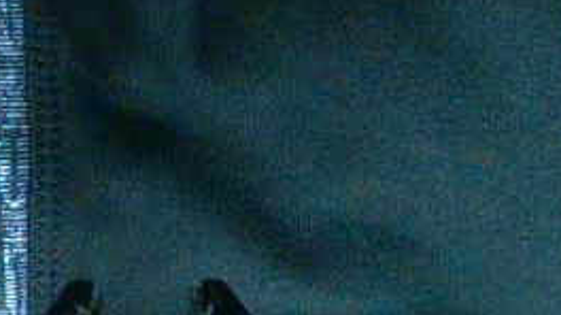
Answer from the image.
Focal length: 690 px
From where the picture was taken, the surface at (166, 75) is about 12.3 centimetres away.
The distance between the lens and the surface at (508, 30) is 12.8 centimetres.
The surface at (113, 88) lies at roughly 12.3 centimetres from the camera.
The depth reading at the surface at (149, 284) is 13.5 centimetres.
